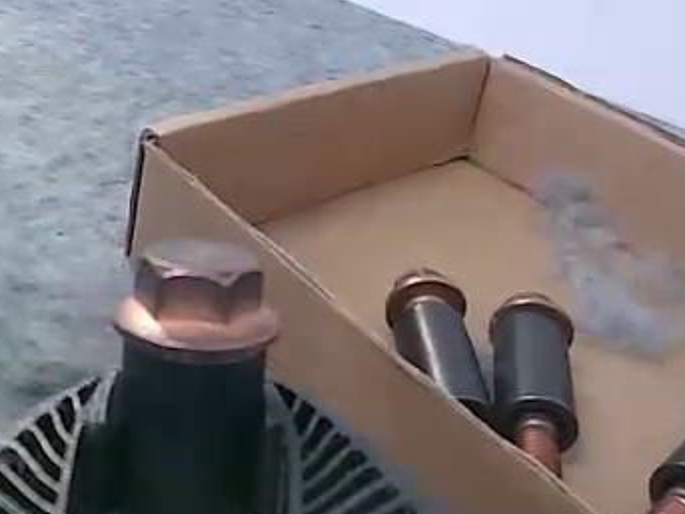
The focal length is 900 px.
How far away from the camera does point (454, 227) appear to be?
0.966 ft

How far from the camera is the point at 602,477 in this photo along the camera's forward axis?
0.22 meters

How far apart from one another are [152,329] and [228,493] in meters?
0.02

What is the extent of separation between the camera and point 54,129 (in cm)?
27.5

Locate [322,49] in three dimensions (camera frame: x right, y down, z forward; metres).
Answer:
(-0.008, -0.087, 0.376)

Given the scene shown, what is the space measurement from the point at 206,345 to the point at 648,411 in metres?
0.17

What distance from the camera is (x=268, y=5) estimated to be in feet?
1.32

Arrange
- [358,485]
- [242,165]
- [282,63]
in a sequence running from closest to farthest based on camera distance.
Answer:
[358,485]
[242,165]
[282,63]

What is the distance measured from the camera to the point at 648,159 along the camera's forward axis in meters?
0.29

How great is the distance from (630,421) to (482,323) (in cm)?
4.4

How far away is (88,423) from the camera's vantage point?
0.11 m

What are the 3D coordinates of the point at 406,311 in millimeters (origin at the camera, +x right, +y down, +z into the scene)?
(16, 14, 235)

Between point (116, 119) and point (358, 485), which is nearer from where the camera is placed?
point (358, 485)

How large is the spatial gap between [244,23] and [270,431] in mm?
295

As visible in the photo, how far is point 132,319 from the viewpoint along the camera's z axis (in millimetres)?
104

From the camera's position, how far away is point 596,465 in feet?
0.73

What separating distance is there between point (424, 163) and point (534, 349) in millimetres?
108

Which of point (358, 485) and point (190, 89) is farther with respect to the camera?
point (190, 89)

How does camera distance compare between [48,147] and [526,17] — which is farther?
[526,17]

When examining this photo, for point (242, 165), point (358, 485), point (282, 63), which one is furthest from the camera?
point (282, 63)

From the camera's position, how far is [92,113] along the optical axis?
0.948ft

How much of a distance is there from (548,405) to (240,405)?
12.0 centimetres

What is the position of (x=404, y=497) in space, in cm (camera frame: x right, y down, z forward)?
(0.6, 2.6, 10.1)
